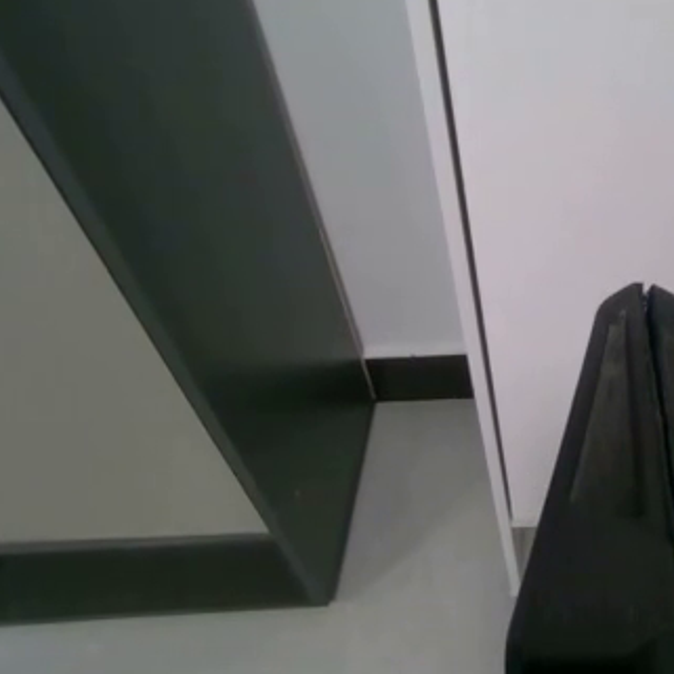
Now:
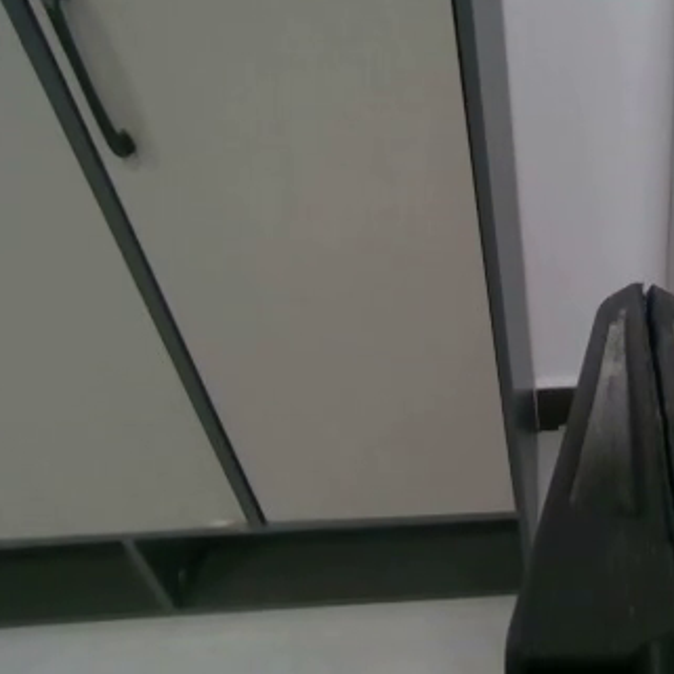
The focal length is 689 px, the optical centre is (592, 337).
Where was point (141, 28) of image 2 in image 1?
out of view
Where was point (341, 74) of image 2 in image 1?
out of view
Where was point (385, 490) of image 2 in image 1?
[99, 513]
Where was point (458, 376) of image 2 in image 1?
[136, 399]
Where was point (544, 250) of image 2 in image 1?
[341, 206]
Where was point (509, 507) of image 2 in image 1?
[255, 526]
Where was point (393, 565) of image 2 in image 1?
[167, 571]
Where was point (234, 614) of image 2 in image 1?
out of view
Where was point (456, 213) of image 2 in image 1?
[39, 210]
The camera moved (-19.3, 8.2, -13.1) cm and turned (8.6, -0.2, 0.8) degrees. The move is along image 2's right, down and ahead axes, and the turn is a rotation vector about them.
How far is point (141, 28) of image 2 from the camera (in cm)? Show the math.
Same point in image 1: out of view, so can't triangulate
Depth by eye: about 41.0 cm
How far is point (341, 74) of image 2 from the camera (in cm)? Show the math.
Same point in image 1: out of view, so can't triangulate
Depth by eye: about 43.6 cm
